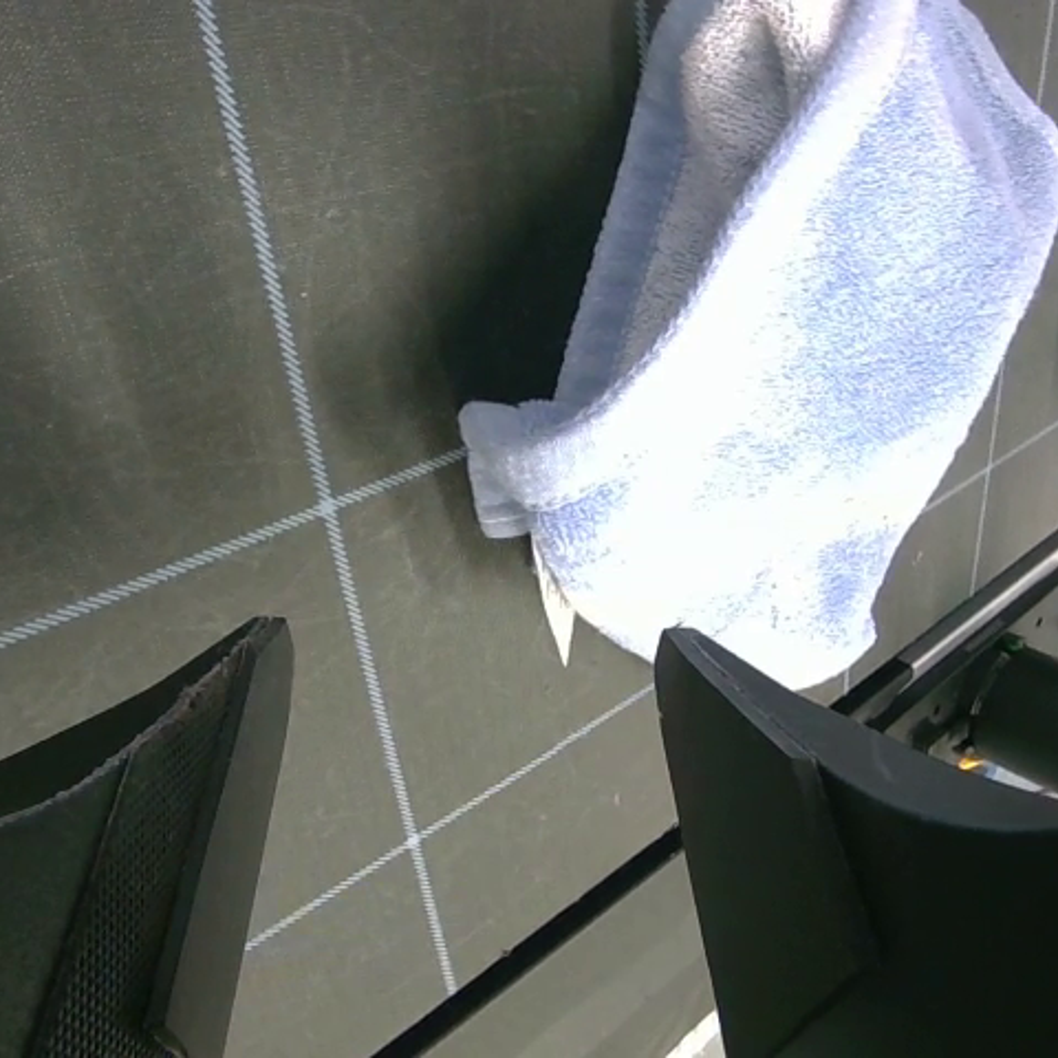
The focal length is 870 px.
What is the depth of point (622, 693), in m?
0.286
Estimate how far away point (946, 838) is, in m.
0.058
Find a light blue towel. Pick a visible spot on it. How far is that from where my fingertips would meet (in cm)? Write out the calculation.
Where the fingertips would meet: pixel (472, 639), depth: about 14.9 cm
Light blue towel: pixel (829, 232), depth: about 19.2 cm
Forward = object depth - fingertip depth = 19.2 - 14.9 = 4.3 cm
Right of the fingertips: about 7.9 cm
Down from the fingertips: about -8.6 cm
Straight-line distance = sqrt(forward^2 + right^2 + down^2) = sqrt(4.3^2 + 7.9^2 + (-8.6)^2) = 12.4 cm
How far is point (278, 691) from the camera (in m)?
0.143
